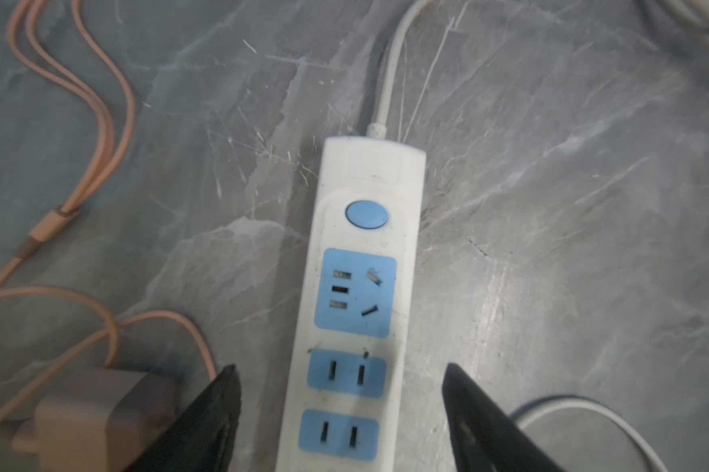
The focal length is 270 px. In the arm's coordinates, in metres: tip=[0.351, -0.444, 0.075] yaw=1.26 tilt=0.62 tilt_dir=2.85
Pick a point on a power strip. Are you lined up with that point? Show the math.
Power strip: at (358, 319)
Going straight down, the gripper lands at: (345, 355)
Offset right in the picture ≈ 0.006 m
Offset up in the picture ≈ 0.014 m
Picture right, in the arm's axes = (cos(yaw), sin(yaw)) = (cos(1.26), sin(1.26)) = (0.306, 0.952)
Picture up, in the arm's axes = (-sin(yaw), cos(yaw)) = (-0.952, 0.306)
Move = offset right × picture right + offset up × picture up = 0.006 × (0.306, 0.952) + 0.014 × (-0.952, 0.306) = (-0.011, 0.010) m
Goal = tip + move = (0.351, -0.444) + (-0.011, 0.010) = (0.340, -0.434) m
Length of the move = √((-0.011)² + 0.010²) = 0.015 m
Lined up (within 0.02 m)? 0.015 < 0.02, so yes
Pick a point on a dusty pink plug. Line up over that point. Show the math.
Dusty pink plug: at (91, 411)
Going straight down, the gripper lands at: (345, 355)
Offset right in the picture ≈ -0.107 m
Offset up in the picture ≈ -0.020 m
Picture right, in the arm's axes = (cos(yaw), sin(yaw)) = (cos(1.26), sin(1.26)) = (0.306, 0.952)
Picture up, in the arm's axes = (-sin(yaw), cos(yaw)) = (-0.952, 0.306)
Move = offset right × picture right + offset up × picture up = -0.107 × (0.306, 0.952) + (-0.020) × (-0.952, 0.306) = (-0.014, -0.108) m
Goal = tip + move = (0.351, -0.444) + (-0.014, -0.108) = (0.337, -0.552) m
Length of the move = √((-0.014)² + (-0.108)²) = 0.109 m
Lined up already (within 0.02 m)? 0.109 ≥ 0.02, so no
